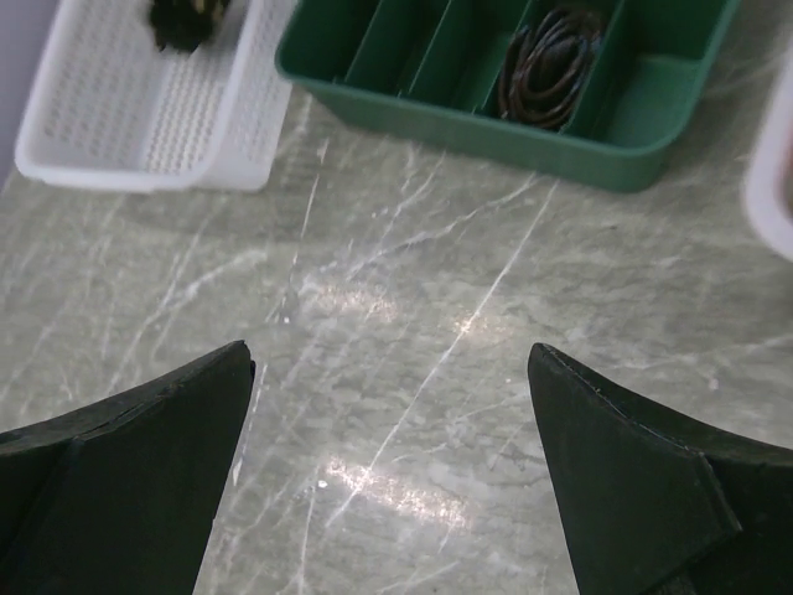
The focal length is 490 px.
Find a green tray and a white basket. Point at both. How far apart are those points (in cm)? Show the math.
Green tray: pixel (405, 68), depth ~ 43.4 cm
White basket: pixel (125, 117), depth ~ 53.2 cm
Difference across the image ~ 30.9 cm
Depth difference = 53.2 - 43.4 = 9.8 cm
Straight-line distance = sqrt(difference across the image**2 + depth difference**2) = sqrt(30.9**2 + 9.8**2) = 32.4 cm
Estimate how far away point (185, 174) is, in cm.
37.0
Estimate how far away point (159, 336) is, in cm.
49.2
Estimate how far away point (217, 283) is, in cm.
47.6
